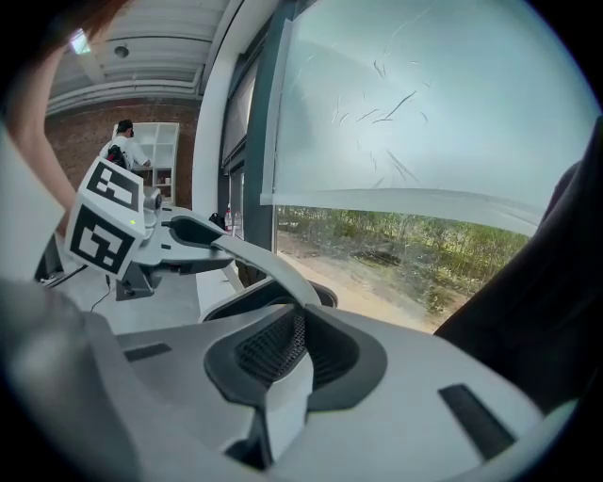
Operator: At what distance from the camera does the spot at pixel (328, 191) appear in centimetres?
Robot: 37.7
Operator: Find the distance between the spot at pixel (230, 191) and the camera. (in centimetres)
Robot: 122.3
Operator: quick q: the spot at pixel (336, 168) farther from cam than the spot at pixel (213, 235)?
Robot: yes
